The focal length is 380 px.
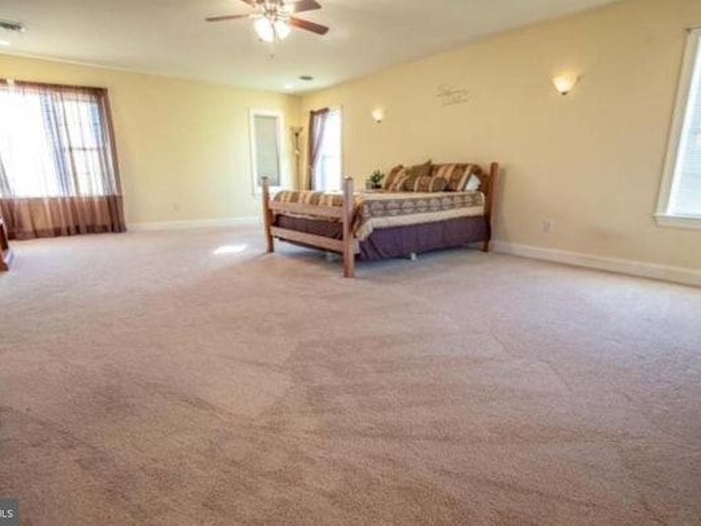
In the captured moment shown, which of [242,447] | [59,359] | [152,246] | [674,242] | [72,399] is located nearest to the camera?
[242,447]

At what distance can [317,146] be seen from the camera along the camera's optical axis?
281 inches

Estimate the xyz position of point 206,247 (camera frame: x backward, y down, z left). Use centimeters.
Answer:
(-491, -20, 185)

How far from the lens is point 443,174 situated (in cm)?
466

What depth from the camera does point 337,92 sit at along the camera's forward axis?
658 cm

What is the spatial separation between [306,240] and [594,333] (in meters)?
2.74

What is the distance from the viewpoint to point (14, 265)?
403 cm

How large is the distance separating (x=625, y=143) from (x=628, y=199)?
516 mm

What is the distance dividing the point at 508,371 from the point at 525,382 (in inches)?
4.3

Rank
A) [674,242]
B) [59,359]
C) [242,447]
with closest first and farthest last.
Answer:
[242,447] → [59,359] → [674,242]

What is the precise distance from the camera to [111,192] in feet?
19.3

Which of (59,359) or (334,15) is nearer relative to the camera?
(59,359)

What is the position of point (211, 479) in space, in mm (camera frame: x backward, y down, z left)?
(-1211, 692, 441)

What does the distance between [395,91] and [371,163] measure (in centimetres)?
115

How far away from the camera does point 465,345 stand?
212 cm

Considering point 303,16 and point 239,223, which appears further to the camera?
point 239,223

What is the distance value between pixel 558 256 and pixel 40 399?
438 cm

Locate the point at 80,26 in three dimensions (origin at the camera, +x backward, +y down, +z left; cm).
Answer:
(-396, -245, 278)

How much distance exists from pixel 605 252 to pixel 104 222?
6733mm

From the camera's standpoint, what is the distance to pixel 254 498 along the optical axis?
1.14m

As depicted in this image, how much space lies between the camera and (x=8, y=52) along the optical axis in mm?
4957

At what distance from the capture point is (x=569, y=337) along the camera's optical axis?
7.23 feet

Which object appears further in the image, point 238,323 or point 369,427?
point 238,323
